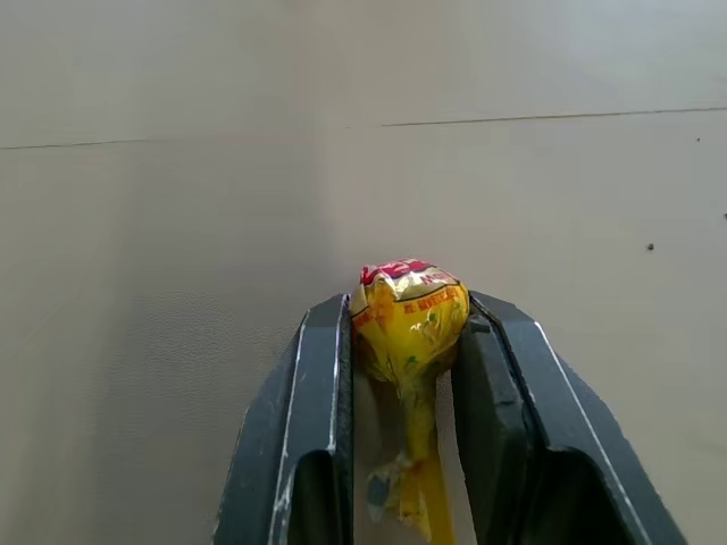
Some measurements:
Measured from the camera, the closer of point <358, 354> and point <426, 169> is point <358, 354>.
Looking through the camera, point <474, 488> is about 3 inches away.
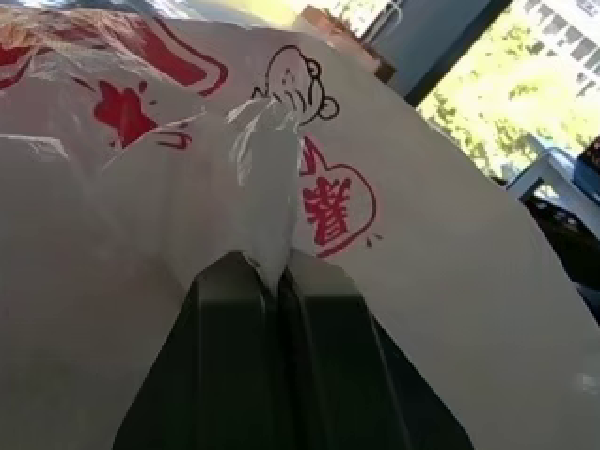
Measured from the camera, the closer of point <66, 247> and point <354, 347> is point <354, 347>.
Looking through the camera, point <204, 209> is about 4 inches away.
